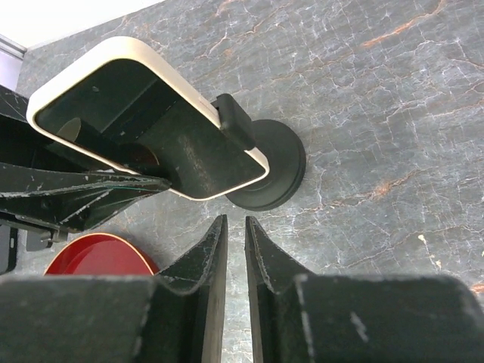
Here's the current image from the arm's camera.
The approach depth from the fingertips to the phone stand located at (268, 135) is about 18.8 centimeters.
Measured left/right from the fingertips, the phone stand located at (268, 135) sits 3.6 centimeters right.
